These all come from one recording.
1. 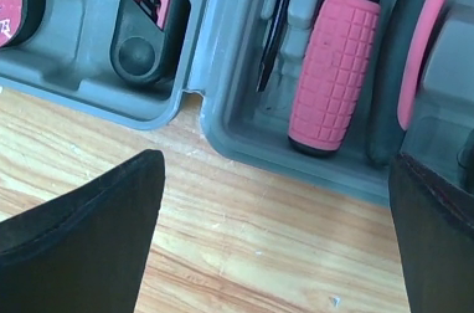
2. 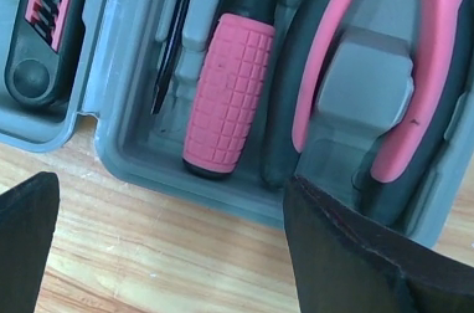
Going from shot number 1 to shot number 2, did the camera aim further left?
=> no
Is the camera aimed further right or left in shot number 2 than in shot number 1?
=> right
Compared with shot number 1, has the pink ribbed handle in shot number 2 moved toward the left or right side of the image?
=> left
